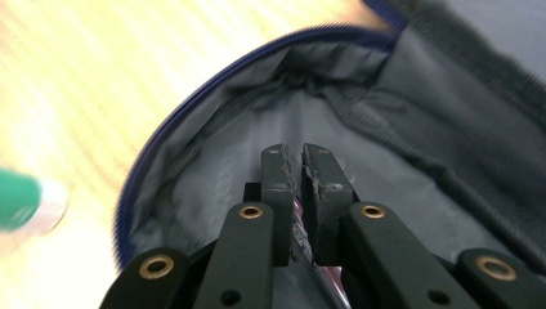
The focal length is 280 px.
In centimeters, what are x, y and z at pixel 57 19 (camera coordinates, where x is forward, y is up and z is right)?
(16.7, 8.2, -12.9)

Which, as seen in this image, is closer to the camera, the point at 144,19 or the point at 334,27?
the point at 334,27

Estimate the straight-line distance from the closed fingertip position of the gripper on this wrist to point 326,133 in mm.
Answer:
24

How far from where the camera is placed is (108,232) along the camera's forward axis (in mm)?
121

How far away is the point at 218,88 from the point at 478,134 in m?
0.090

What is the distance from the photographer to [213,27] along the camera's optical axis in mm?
156

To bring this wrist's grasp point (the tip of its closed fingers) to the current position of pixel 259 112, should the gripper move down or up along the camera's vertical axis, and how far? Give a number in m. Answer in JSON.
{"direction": "up", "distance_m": 0.024}

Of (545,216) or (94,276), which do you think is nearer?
(545,216)

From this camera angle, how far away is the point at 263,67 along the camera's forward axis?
97mm

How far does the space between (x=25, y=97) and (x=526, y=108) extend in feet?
0.722

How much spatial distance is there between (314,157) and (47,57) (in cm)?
16.7

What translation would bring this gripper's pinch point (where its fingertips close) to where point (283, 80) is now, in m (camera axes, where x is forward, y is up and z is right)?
(0.005, 0.039, -0.004)

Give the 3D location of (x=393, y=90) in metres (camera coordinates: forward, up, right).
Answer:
(0.112, 0.026, 0.049)

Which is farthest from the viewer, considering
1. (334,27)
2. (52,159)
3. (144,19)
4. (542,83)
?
(144,19)

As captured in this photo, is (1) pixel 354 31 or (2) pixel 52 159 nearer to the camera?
(1) pixel 354 31

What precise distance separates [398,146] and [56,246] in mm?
152

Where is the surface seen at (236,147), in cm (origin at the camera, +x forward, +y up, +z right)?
(9.7, 0.3, -1.2)

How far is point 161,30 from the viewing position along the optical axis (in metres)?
0.158

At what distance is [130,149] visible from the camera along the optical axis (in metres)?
0.134

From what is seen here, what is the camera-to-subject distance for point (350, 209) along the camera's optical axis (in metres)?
0.073

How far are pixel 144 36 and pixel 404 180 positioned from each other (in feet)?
0.506

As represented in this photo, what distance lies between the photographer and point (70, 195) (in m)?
0.128

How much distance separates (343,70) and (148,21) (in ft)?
0.393

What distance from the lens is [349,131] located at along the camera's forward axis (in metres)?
0.118

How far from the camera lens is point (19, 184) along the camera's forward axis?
10.6 cm

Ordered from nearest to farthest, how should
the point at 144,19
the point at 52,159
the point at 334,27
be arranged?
the point at 334,27
the point at 52,159
the point at 144,19

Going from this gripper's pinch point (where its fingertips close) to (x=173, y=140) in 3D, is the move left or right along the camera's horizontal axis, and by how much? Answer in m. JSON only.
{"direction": "left", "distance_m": 0.041}
